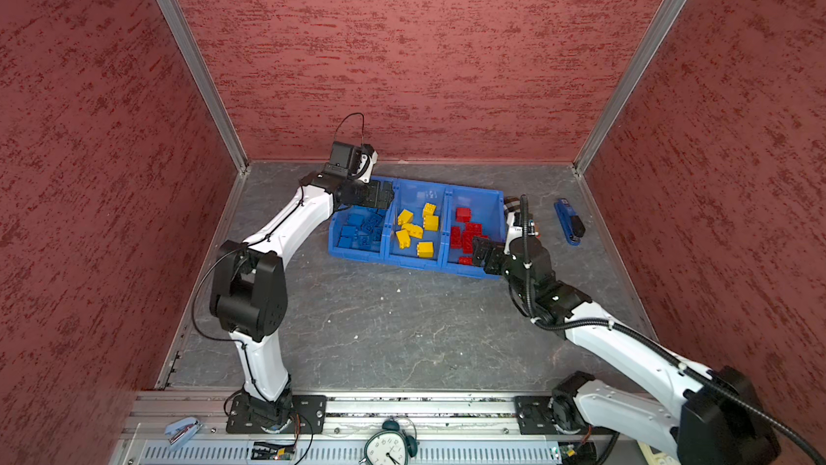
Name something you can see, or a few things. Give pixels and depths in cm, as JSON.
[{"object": "yellow lego brick centre pile", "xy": [430, 222], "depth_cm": 104.9}, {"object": "yellow lego brick", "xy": [413, 230], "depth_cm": 104.0}, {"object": "yellow lego brick near bins", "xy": [429, 215], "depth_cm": 106.7}, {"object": "yellow lego brick", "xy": [425, 249], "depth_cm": 98.9}, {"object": "aluminium front rail", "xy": [167, 430], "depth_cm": 72.4}, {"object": "blue stapler on rail", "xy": [177, 432], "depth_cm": 72.7}]
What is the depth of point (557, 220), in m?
1.090
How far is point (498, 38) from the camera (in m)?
0.916
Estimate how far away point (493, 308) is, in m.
0.915
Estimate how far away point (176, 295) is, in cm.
92.3
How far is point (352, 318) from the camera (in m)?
0.898
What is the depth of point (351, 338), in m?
0.867
